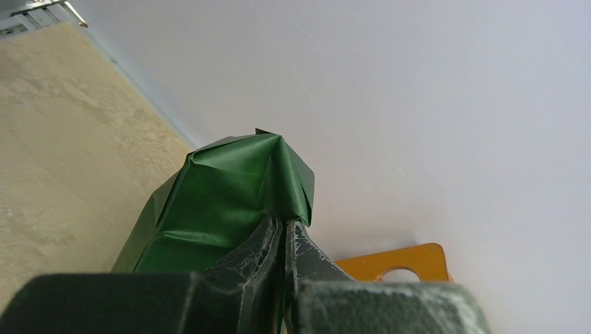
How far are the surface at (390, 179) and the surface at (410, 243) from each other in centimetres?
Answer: about 17.1 cm
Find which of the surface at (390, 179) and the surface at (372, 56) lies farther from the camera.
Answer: the surface at (390, 179)
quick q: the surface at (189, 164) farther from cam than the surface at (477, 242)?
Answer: no
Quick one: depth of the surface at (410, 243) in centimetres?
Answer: about 58.9 cm
